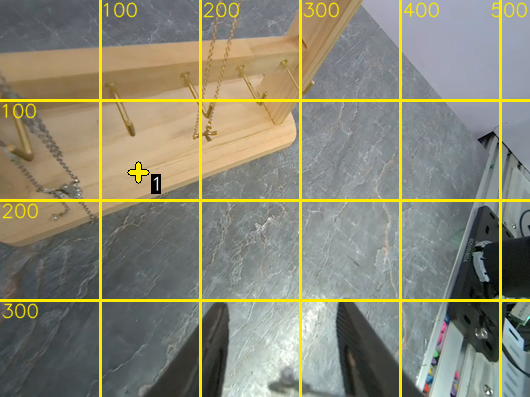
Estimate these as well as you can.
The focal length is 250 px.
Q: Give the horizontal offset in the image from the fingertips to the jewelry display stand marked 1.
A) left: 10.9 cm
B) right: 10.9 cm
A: A) left: 10.9 cm
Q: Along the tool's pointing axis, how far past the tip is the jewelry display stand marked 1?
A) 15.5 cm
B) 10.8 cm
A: B) 10.8 cm
